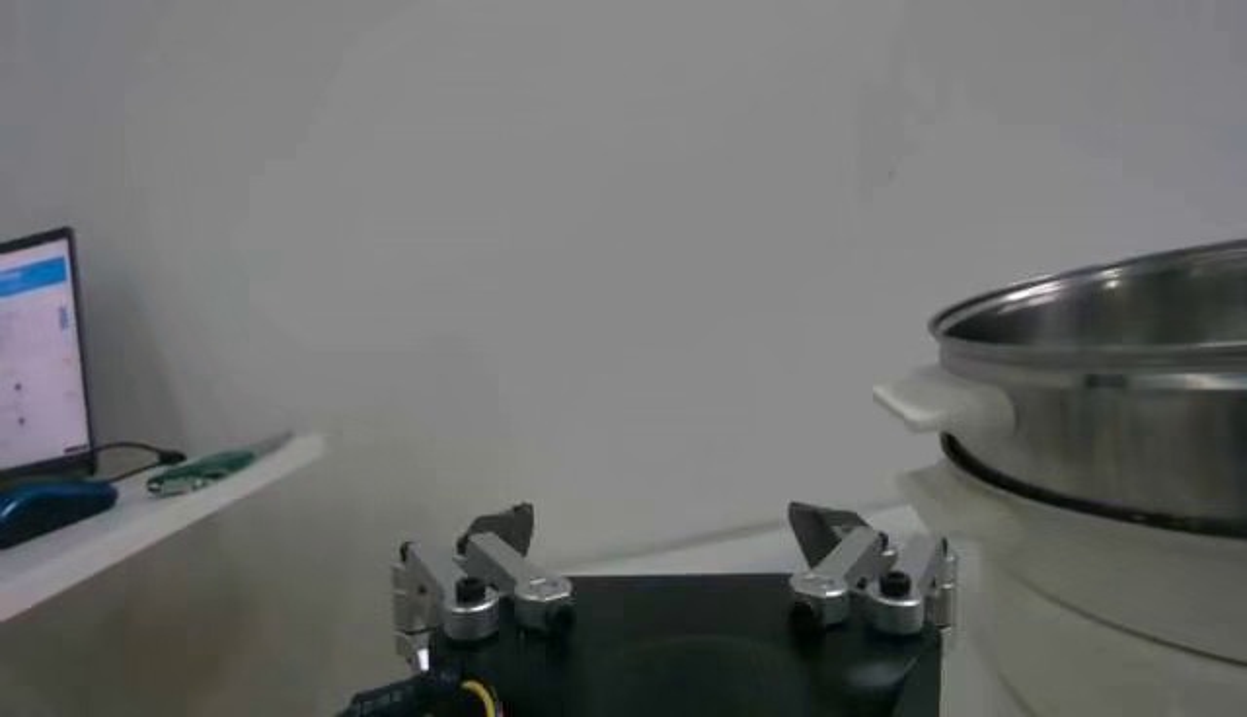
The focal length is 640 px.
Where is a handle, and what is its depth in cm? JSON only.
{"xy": [938, 402], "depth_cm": 31.7}
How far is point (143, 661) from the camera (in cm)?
75.3
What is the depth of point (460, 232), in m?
0.645
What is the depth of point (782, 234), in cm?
62.3
